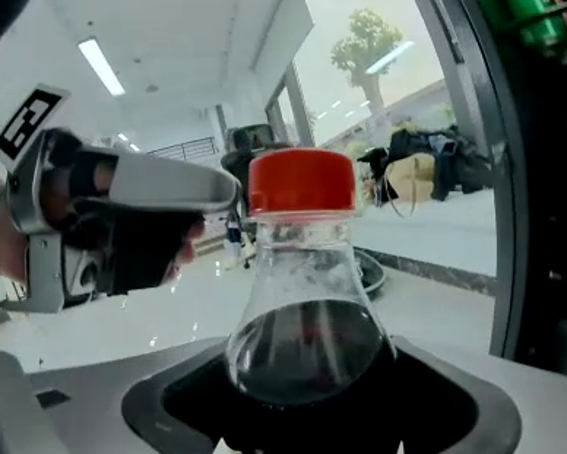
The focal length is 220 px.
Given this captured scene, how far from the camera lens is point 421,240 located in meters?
0.90

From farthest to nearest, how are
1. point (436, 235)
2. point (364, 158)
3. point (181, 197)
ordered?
point (364, 158) > point (436, 235) > point (181, 197)

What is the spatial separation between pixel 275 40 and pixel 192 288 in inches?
104.49

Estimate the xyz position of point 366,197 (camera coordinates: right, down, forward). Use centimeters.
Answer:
(46.0, -16.6, 117.1)

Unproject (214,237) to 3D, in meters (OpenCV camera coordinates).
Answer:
(-1.145, 0.167, 3.605)

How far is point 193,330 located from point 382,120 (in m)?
1.73

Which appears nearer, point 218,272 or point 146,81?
point 218,272

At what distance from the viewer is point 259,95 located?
2.93 metres

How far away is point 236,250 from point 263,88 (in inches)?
84.20

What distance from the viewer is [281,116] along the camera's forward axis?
2700 mm

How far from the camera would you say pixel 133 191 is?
0.11 m

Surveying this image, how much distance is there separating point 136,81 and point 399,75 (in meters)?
3.41

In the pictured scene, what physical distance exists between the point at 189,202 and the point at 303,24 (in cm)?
217.6

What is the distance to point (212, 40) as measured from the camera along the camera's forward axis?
238.2 centimetres

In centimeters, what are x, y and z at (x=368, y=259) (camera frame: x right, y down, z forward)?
(46.3, 17.7, 113.3)

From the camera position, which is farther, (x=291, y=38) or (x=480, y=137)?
(x=291, y=38)

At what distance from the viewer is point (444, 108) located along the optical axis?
845mm

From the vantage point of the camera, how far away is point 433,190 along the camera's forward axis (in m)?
0.78

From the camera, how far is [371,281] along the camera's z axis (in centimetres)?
99.2

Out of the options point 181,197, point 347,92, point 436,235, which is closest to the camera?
point 181,197

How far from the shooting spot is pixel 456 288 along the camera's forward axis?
764 mm

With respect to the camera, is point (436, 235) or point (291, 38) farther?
point (291, 38)

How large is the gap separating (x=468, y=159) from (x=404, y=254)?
565 millimetres
